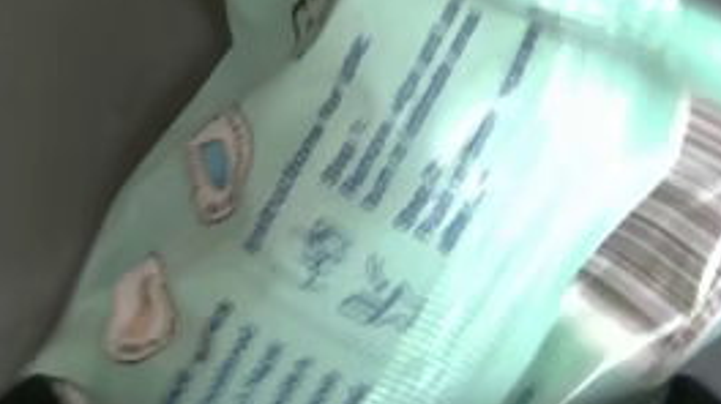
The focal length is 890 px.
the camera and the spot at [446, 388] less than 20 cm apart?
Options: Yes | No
Yes
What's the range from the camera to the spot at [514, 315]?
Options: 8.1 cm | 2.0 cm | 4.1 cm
8.1 cm
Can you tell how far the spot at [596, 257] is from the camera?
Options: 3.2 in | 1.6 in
3.2 in
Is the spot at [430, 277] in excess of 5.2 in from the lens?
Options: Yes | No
No
